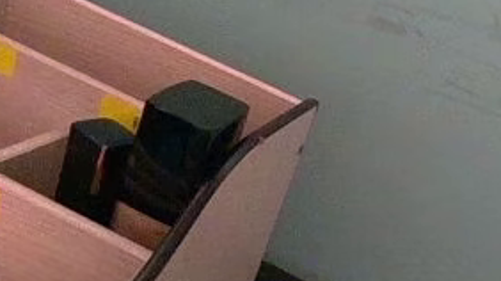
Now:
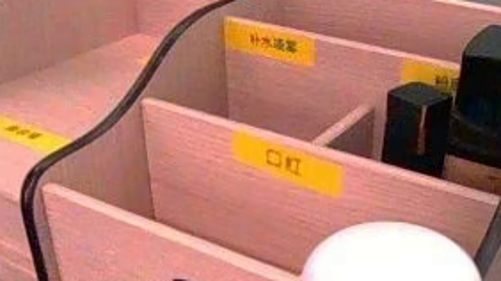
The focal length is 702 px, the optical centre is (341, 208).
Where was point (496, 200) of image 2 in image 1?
[147, 258]
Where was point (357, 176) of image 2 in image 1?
[12, 205]
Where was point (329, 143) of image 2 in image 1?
out of view
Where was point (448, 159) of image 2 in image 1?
[119, 204]
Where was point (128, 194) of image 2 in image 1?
out of view
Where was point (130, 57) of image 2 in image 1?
out of view
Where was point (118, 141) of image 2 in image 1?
out of view
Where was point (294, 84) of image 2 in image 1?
out of view
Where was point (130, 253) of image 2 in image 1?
out of view
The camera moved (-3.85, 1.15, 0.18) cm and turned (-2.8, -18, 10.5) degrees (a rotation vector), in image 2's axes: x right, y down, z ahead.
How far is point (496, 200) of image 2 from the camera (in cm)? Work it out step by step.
In image 1: (147, 258)
Lens distortion: small
Corrected for the turn = (147, 258) rotated by (2.8, 18, -10.5) degrees = (380, 236)
Parallax in x = 380 - 496 = -116 px
Pixels from centre = 380 - 341 = 39 px
Depth = (focal length * move right - pixels from centre * move ahead) / parallax = (702 * (-3.85) - 39 * 0.18) / (-116) = (-2702.7 - 7.02) / (-116) = -2709.72 / (-116) = 23.4 cm
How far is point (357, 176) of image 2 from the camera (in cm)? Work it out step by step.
In image 1: (12, 205)
Lens distortion: small
Corrected for the turn = (12, 205) rotated by (2.8, 18, -10.5) degrees = (254, 208)
Parallax in x = 254 - 357 = -103 px
Pixels from centre = 254 - 341 = -87 px
Depth = (focal length * move right - pixels from centre * move ahead) / parallax = (702 * (-3.85) - (-87) * 0.18) / (-103) = (-2702.7 - (-15.66)) / (-103) = -2687.04 / (-103) = 26.1 cm
